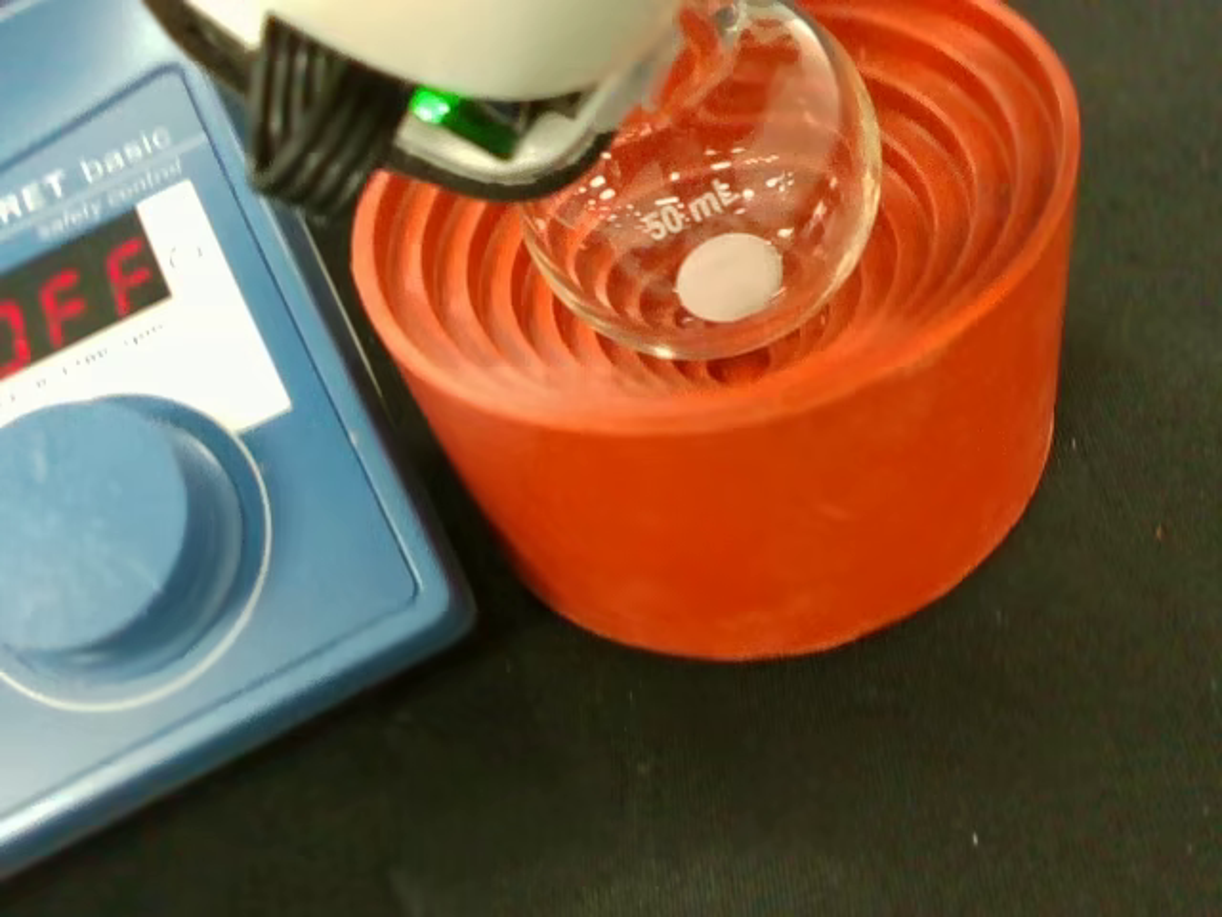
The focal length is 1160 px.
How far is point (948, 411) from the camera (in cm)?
13.5
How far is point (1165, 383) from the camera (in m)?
0.177
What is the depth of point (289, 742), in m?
0.172
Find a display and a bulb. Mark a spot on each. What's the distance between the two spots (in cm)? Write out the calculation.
Display: at (62, 297), depth ≈ 16.5 cm
Bulb: at (718, 224), depth ≈ 14.7 cm
Gap in the image plane ≈ 9.1 cm
Depth gap = 16.5 - 14.7 = 1.8 cm
Distance = √(gap in the image plane² + depth gap²) = √(9.1² + 1.8²) = 9.3 cm
